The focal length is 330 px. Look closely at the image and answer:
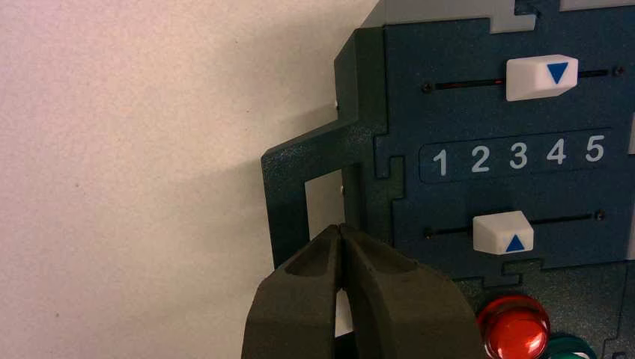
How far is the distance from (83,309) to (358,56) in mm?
247

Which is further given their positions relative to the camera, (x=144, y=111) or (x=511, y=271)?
(x=144, y=111)

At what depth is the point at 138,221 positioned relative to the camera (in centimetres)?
20.9

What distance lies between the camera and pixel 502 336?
5.20 inches

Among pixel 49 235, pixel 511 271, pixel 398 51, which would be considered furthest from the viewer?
pixel 49 235

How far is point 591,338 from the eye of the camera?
0.145m

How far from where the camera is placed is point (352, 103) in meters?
0.126

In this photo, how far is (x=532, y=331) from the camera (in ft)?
0.432

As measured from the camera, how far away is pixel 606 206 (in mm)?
130

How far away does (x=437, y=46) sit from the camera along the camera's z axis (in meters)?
0.112

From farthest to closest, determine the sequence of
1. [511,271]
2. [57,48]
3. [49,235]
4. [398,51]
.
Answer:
[49,235], [57,48], [511,271], [398,51]

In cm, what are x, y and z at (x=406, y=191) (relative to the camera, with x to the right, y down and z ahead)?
(3.4, 0.4, 12.4)

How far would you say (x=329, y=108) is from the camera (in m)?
0.197

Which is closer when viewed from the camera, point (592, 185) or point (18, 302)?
point (592, 185)

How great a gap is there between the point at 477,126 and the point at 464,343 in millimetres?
87

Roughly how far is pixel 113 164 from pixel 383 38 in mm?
179

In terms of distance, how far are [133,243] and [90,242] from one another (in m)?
0.028

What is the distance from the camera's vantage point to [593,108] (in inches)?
4.72

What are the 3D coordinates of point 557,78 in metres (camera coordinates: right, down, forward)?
(0.077, -0.032, 0.102)

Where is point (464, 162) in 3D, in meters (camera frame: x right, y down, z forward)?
(0.056, -0.007, 0.122)

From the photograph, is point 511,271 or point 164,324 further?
point 164,324

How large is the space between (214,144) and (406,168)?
4.94 inches

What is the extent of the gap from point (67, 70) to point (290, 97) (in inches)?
5.16
